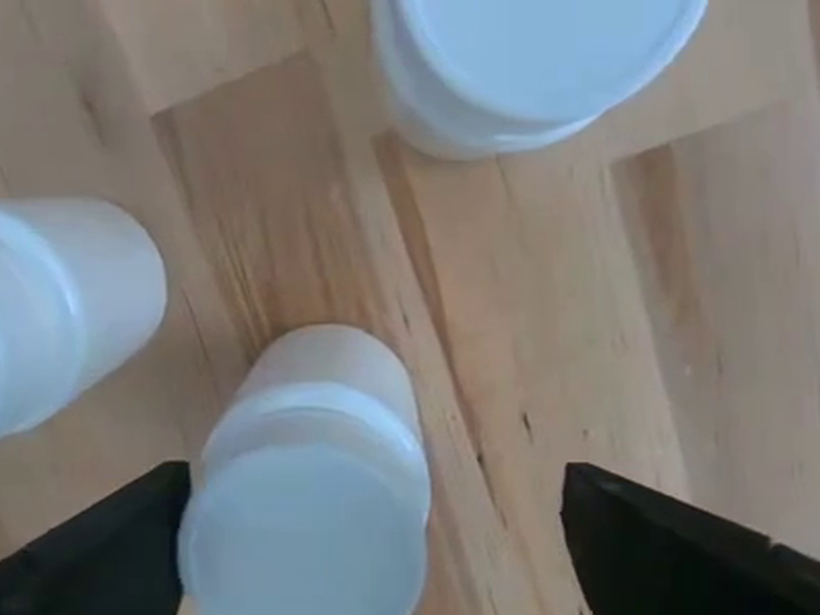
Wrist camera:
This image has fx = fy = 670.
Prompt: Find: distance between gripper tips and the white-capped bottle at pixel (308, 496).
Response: Approx. 0.023 m.

